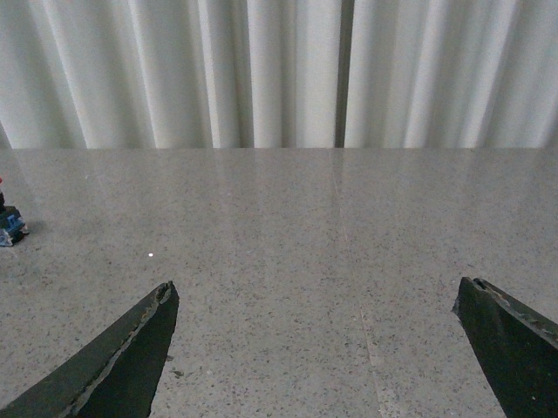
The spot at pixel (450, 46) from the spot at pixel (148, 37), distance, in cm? approx. 51.9 cm
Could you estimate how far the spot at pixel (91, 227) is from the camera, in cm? approx. 42.5 cm
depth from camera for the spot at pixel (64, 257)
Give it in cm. approx. 37.2 cm
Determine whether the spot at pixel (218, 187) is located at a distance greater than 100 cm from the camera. nope
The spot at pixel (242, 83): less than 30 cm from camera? nope
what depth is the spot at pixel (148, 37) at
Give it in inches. approx. 23.2 in
